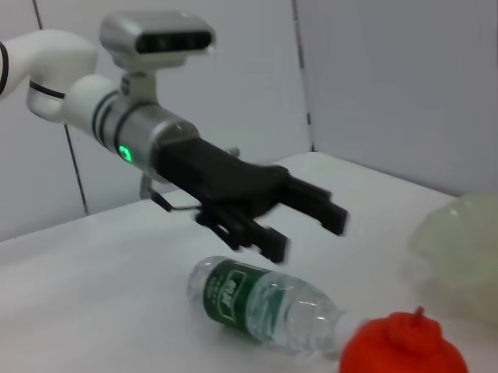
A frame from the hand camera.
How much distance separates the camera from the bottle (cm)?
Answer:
49.3 cm
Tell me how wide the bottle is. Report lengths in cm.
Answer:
6.1 cm
